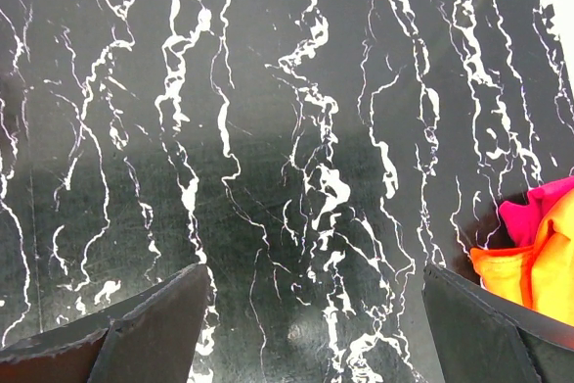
measured fingertip distance to the flatter orange shirt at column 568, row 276 ... 0.257 metres
